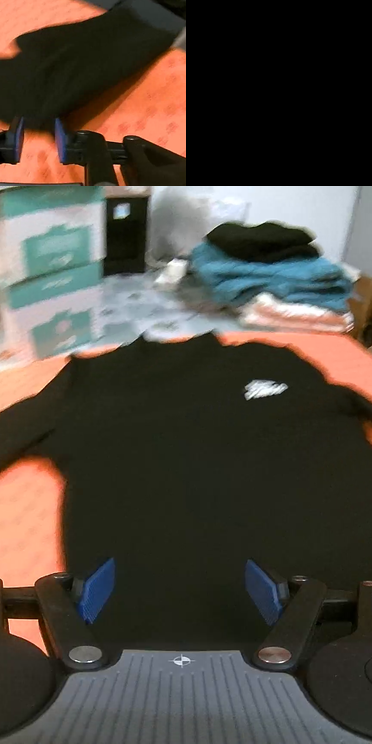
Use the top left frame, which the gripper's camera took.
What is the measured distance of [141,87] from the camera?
235mm

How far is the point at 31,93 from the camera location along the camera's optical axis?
25.4 cm

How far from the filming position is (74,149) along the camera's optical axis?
9.2 cm

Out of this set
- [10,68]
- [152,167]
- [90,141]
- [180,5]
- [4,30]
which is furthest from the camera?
[180,5]

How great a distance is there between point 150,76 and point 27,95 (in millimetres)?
141

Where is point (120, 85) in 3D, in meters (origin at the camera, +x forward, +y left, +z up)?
(0.243, -0.030, 0.008)

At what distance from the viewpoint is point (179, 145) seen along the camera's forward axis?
197 mm

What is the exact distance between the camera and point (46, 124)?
231 mm

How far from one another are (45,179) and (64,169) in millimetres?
22

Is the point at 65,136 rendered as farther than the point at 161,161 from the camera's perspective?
Yes

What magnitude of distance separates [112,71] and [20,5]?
248 mm

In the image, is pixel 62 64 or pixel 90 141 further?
pixel 62 64

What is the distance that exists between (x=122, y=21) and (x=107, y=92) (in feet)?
0.287

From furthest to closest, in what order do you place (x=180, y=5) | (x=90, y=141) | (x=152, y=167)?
(x=180, y=5) → (x=90, y=141) → (x=152, y=167)

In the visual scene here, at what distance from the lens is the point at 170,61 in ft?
0.783

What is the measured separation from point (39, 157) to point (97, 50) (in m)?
0.132

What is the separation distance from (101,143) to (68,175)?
0.136m

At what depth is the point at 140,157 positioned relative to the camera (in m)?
0.078

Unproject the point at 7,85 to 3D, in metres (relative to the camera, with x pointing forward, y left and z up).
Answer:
(0.274, 0.109, 0.009)

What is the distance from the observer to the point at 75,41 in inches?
10.10

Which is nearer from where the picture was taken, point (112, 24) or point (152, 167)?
point (152, 167)

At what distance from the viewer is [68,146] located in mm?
93

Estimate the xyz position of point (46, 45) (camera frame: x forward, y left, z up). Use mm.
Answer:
(276, 59, 60)
